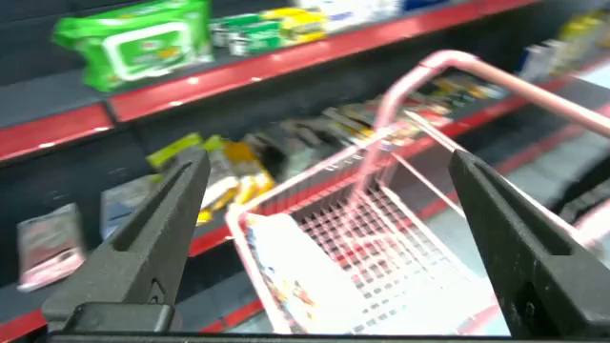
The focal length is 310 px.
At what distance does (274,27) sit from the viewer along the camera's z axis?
0.565m

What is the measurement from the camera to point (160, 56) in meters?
0.492

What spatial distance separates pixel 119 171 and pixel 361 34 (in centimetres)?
74.2

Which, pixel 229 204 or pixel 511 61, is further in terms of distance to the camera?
pixel 511 61

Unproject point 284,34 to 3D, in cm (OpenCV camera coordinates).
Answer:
(-3.3, -25.6, 57.5)

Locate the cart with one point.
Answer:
[382,237]

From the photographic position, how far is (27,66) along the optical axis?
24.03 inches

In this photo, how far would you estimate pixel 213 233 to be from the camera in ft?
2.658

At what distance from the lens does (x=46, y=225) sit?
2.603ft

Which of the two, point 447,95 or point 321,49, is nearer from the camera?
point 321,49

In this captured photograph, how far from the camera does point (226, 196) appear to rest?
82.9cm

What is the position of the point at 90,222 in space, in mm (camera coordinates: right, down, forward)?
(-566, 129, 835)

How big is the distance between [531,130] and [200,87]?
162.9cm

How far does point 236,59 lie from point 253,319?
888 millimetres

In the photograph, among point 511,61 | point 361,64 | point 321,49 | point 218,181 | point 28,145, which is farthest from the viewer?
point 511,61

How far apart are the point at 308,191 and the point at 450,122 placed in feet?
1.749

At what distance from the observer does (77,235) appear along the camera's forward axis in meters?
0.766

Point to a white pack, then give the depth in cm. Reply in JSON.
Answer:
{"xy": [285, 267], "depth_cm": 52.7}

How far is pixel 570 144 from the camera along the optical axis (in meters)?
1.521
